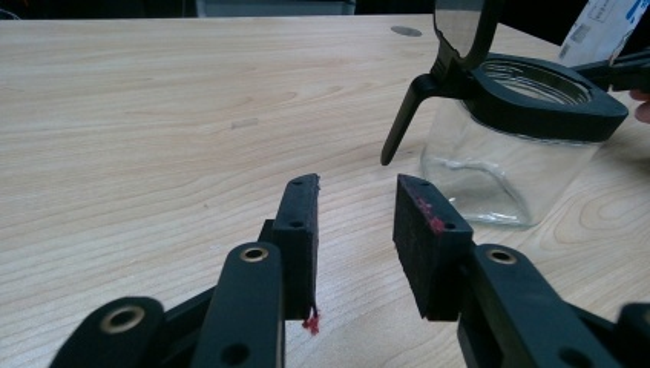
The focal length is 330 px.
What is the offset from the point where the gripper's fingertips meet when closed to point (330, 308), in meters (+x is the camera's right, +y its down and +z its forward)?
(-0.007, 0.050, 0.040)

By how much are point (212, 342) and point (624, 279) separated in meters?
0.233

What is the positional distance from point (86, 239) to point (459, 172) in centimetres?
20.2

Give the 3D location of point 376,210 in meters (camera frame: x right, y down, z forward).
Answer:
(0.031, 0.016, 0.205)

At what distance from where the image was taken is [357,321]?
150mm

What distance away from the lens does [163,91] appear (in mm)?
285

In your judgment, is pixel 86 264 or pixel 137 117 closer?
pixel 86 264

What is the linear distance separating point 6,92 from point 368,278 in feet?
0.998

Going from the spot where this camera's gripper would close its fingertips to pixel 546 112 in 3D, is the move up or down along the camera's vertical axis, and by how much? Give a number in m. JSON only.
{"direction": "up", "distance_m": 0.040}

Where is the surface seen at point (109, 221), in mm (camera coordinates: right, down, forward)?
(-114, 20, 175)

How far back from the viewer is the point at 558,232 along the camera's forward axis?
0.687 feet

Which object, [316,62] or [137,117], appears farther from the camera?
[316,62]

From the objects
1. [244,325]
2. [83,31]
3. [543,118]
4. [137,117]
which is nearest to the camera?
[244,325]

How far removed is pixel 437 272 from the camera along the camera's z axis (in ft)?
0.248

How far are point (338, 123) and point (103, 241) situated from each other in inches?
7.26

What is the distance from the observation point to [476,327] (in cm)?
6.8

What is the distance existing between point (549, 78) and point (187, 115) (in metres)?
0.249

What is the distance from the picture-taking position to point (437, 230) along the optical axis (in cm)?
7.4

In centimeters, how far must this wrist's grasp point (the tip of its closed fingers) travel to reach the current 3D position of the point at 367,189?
10.7

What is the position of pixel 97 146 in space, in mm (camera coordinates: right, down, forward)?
(-151, -25, 219)

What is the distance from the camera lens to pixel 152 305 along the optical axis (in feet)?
0.189

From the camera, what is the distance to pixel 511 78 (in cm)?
19.8

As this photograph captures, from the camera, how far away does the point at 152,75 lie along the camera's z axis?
0.303m

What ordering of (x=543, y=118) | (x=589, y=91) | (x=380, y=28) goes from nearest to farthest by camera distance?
(x=543, y=118)
(x=589, y=91)
(x=380, y=28)

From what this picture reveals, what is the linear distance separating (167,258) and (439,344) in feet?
0.437

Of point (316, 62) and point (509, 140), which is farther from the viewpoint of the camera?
point (316, 62)

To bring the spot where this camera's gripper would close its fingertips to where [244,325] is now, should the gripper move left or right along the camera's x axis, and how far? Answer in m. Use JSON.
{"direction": "left", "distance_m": 0.022}
